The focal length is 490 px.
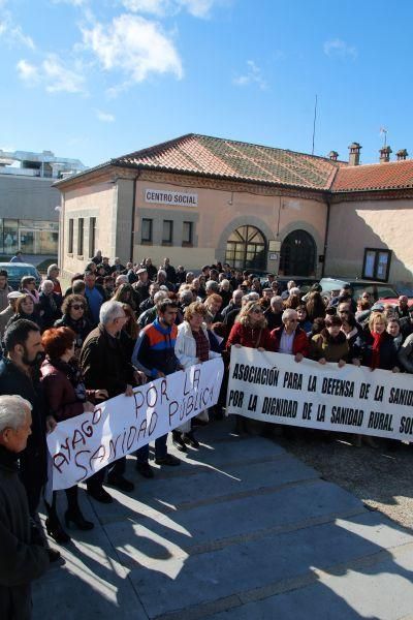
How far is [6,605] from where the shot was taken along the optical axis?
7.50 feet

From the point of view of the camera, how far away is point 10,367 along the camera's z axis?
11.0 ft

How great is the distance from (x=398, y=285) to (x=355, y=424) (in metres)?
15.0

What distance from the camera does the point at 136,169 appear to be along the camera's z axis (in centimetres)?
1872

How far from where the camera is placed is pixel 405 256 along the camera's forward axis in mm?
19859

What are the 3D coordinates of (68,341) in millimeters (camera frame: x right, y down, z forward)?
(-1089, 249, 3879)

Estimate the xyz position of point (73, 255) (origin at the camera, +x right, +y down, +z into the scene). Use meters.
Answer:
(-7.02, -2.87, 25.98)

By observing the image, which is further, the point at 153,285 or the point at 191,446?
the point at 153,285

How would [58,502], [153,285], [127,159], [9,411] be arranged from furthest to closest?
[127,159] > [153,285] > [58,502] > [9,411]

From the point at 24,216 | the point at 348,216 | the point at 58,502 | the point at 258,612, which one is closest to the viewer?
the point at 258,612

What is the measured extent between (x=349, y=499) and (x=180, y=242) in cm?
1615

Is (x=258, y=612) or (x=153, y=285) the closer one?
(x=258, y=612)

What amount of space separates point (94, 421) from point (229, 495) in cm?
160

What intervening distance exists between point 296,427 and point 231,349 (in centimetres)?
145

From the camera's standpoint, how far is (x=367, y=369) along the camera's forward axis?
246 inches

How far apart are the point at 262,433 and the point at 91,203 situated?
59.1ft

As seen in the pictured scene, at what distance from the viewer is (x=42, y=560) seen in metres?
2.27

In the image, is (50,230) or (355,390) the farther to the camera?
(50,230)

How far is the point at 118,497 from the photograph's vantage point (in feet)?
15.4

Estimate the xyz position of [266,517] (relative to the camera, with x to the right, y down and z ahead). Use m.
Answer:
(0.55, 1.89, 4.48)

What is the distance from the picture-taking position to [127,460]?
218 inches

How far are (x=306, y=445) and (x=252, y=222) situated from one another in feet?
53.8

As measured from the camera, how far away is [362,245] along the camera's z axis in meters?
21.8
